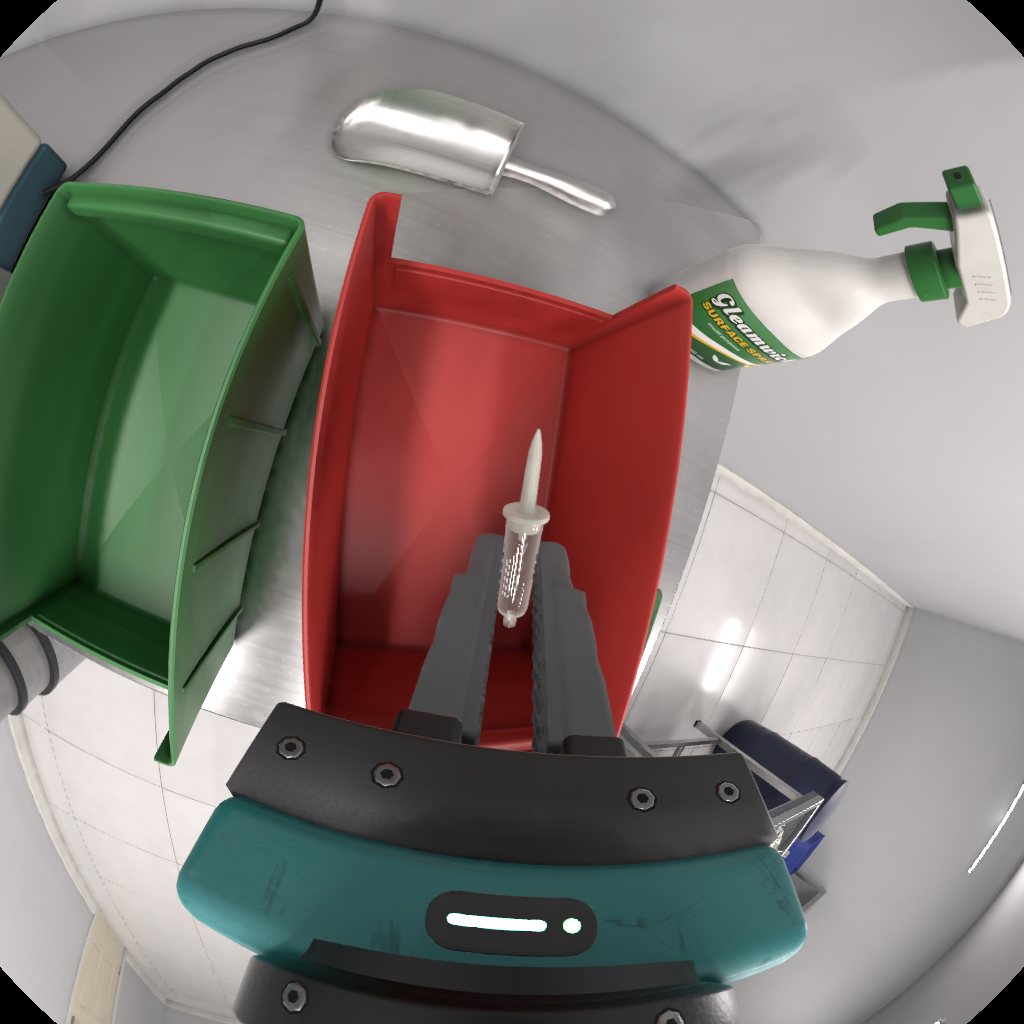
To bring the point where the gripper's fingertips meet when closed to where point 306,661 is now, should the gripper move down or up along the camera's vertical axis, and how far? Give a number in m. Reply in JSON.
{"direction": "down", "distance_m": 0.037}

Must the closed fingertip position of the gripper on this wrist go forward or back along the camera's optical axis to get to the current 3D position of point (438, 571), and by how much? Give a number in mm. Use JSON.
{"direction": "forward", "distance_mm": 102}

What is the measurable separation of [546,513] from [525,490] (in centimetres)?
1.3

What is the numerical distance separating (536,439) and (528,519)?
28 millimetres

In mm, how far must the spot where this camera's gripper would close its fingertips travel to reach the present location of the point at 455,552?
112

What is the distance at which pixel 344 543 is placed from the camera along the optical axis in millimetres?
246

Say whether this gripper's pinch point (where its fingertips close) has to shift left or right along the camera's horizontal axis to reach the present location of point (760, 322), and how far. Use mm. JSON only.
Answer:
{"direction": "right", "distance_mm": 161}

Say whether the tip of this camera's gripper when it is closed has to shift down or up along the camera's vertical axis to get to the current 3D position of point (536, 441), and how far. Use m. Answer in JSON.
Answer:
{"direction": "up", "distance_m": 0.043}

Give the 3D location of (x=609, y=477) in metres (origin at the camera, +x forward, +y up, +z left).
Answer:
(0.222, 0.019, -0.054)

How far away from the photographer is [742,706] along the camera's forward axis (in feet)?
6.14

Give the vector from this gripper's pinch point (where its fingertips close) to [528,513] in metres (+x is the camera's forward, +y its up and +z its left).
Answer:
(-0.017, 0.018, -0.003)

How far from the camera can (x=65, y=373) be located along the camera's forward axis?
124 mm

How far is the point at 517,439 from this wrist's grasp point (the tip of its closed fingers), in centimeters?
12.6

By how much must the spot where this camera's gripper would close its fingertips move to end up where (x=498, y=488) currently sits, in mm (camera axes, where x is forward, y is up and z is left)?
(108, 34, 12)

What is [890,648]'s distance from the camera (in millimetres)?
2881

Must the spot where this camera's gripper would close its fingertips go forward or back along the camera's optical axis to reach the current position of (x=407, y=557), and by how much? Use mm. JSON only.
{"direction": "forward", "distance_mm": 94}

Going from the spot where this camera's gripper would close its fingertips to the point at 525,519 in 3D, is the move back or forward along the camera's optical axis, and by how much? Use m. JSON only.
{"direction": "back", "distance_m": 0.021}

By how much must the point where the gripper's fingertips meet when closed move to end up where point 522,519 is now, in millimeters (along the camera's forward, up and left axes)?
(-21, 16, -1)

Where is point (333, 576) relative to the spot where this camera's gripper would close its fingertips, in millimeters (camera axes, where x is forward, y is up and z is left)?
(50, -18, 104)
